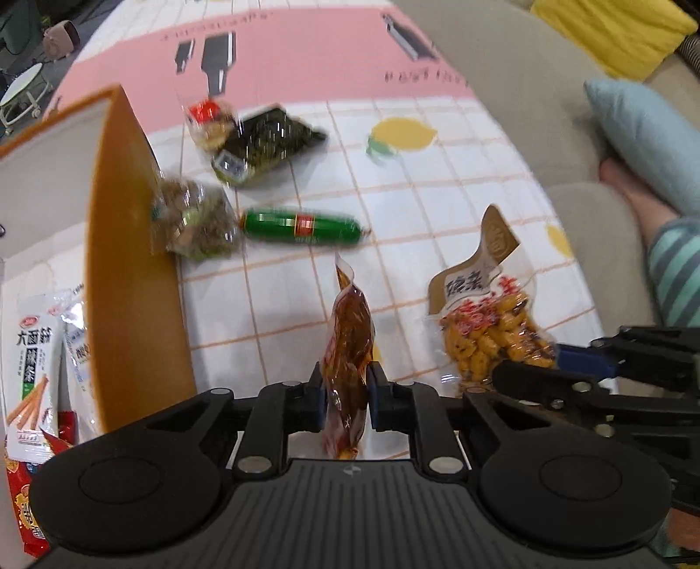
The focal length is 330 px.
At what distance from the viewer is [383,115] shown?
29.0 centimetres

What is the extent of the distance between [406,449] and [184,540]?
0.18 metres

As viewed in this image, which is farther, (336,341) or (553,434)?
(336,341)

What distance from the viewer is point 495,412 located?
8.4 centimetres

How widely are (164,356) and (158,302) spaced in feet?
0.10

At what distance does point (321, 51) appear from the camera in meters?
0.32

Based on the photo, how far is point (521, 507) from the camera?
4.4 cm

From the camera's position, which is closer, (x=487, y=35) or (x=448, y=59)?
(x=448, y=59)

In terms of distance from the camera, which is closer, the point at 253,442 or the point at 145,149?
the point at 253,442

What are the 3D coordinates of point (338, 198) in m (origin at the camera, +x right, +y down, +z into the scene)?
(-0.011, -0.075, 0.248)

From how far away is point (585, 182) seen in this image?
1.125 feet

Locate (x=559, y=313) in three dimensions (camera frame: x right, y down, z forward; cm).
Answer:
(18.1, 1.7, 24.5)

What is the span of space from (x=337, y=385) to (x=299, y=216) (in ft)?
0.42

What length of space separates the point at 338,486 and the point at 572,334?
0.27 meters

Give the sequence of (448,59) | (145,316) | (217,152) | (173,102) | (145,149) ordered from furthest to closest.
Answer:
1. (448,59)
2. (173,102)
3. (217,152)
4. (145,149)
5. (145,316)

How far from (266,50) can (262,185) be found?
228 mm

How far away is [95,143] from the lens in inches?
5.81

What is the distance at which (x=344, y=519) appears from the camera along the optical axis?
0.05 m

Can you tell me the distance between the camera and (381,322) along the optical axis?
22.0 centimetres

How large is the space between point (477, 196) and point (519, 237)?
53mm

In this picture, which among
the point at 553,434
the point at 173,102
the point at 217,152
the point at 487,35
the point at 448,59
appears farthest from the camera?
the point at 487,35

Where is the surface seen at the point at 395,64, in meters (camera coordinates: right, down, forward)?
(0.053, -0.281, 0.328)

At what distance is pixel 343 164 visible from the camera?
0.855 ft
